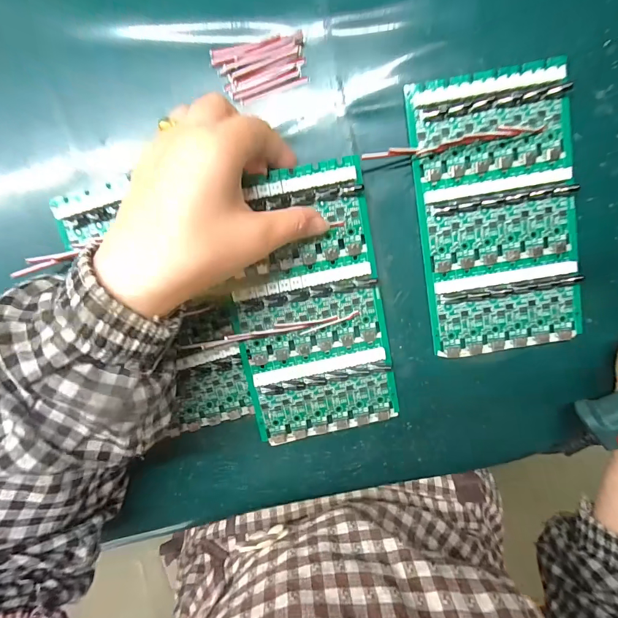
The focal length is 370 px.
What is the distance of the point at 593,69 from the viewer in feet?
0.80

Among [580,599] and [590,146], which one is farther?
[580,599]

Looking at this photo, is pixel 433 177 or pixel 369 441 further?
pixel 369 441

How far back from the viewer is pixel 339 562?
215 millimetres

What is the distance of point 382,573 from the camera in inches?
8.16

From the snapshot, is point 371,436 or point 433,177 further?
point 371,436

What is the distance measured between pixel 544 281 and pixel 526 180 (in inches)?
2.79

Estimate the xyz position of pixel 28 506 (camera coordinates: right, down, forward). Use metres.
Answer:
(-0.148, 0.104, 0.194)

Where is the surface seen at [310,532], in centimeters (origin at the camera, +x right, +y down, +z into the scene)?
(0.1, 15.2, 25.1)

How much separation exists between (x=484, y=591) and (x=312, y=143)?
0.29 meters

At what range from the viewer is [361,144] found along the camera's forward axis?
255 mm

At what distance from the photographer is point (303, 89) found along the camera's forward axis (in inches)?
9.86

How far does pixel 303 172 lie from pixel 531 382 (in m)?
0.23

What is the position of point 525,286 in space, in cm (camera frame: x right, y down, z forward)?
(15.3, -1.6, 26.0)

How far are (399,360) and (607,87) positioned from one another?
23.0 centimetres

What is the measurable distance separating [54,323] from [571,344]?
32.7 centimetres

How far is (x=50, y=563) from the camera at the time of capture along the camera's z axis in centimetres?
20.2

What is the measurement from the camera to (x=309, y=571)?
0.697 feet

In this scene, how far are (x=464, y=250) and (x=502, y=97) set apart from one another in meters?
0.10

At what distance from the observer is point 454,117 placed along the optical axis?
0.25 m

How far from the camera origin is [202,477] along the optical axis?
0.30 meters
